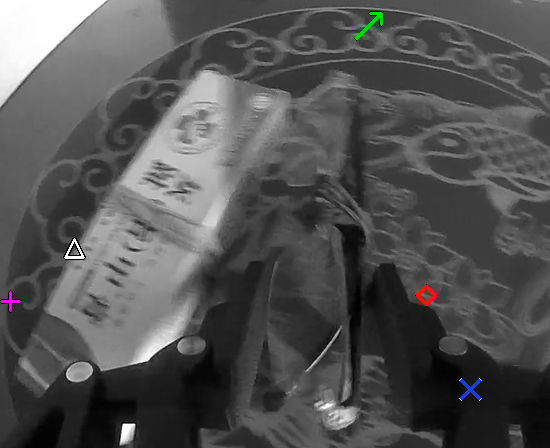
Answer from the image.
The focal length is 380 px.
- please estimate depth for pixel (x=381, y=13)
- About 0.200 m.
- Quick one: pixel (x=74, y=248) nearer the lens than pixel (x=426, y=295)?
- No.
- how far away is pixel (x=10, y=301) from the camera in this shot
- About 0.139 m.
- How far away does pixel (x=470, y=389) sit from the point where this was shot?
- About 0.062 m.
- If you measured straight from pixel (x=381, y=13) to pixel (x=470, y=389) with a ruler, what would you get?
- About 0.215 m.
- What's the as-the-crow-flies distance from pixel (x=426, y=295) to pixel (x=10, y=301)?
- About 0.174 m.
